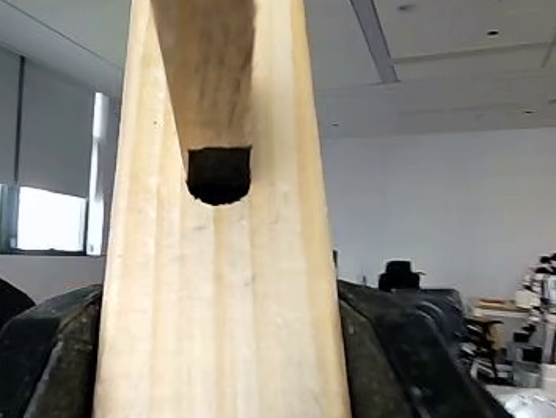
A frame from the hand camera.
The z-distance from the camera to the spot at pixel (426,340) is 2.7 inches.
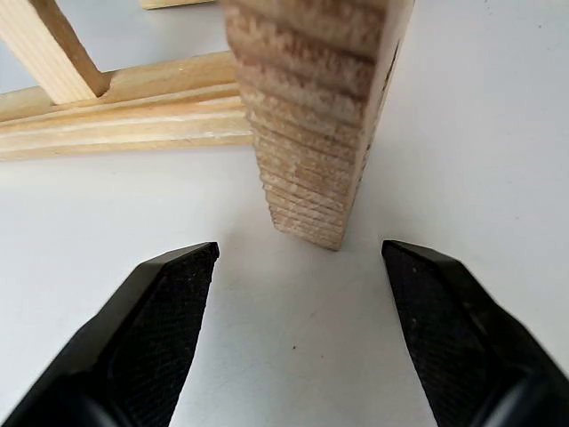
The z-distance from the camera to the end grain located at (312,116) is 2.2 inches.
